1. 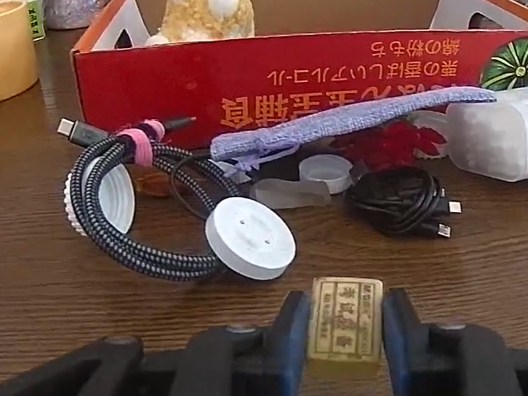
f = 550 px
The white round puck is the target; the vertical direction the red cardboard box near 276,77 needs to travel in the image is down.
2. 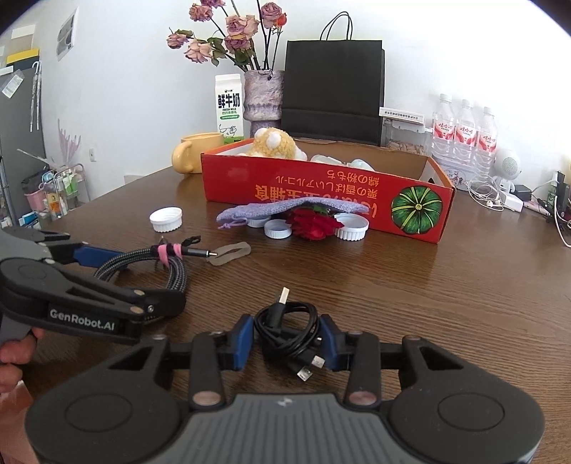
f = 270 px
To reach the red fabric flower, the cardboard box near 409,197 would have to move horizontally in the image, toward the left.
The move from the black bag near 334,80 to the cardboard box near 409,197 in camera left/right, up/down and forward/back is 2.0 centimeters to the right, 36.2 centimeters down and 26.8 centimeters back.
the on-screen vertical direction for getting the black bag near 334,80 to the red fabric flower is down
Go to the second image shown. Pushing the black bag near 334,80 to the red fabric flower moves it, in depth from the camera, closer
